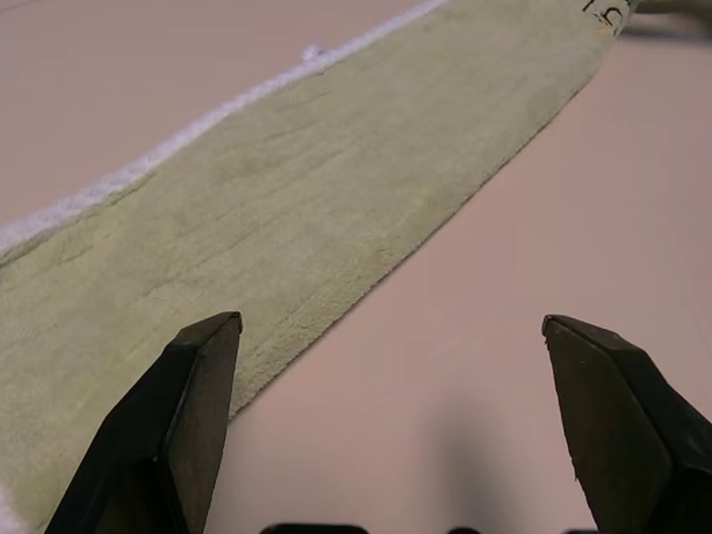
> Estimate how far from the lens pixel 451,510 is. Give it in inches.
6.1 inches
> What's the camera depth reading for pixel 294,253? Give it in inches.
8.4 inches
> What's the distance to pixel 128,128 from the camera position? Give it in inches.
10.9 inches
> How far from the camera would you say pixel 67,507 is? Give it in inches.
2.5 inches
